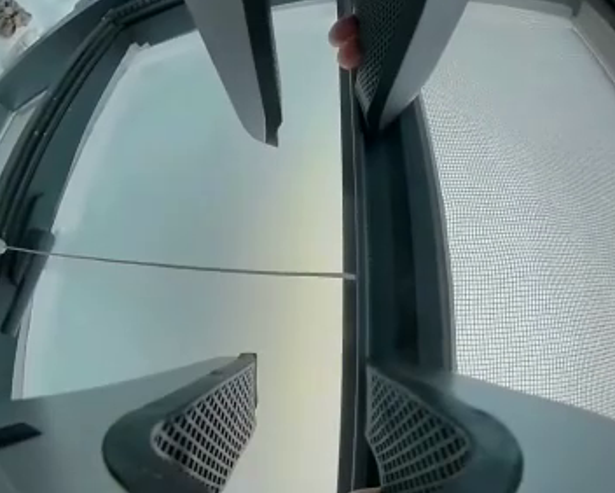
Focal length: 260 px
Operator: Estimate the distance from the camera to point (371,6). (in centimeters) No need to be exact.
Robot: Roughly 10 cm.
Operator: Find out if point (533,306) is farther than 11 cm from the camera
Write 1 for yes and 0 for no.
Robot: 1
Operator: What distance is point (105,331) from the camera at in centimeters? No need to be exact.
Robot: Roughly 21 cm.
Operator: I need the actual distance from point (193,156) to point (476,271), not the on-screen one. (in centimeters) No need to be exact.
Robot: Roughly 27 cm.
Operator: Depth reading at point (193,156) in centimeters? No need to be exact.
Robot: Roughly 25 cm.
